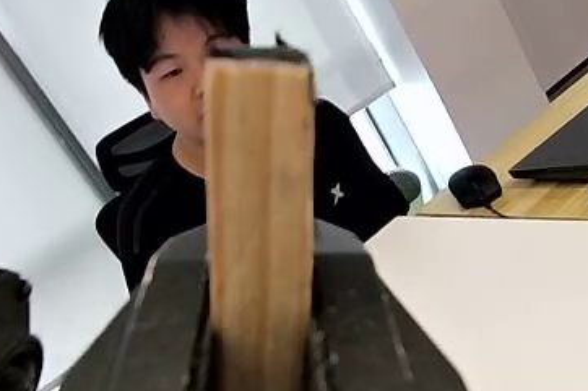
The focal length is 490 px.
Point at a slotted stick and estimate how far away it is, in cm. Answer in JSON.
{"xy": [259, 119], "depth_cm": 6.3}
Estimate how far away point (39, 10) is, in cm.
147.3
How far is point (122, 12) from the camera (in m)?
0.74
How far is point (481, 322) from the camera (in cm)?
44.6
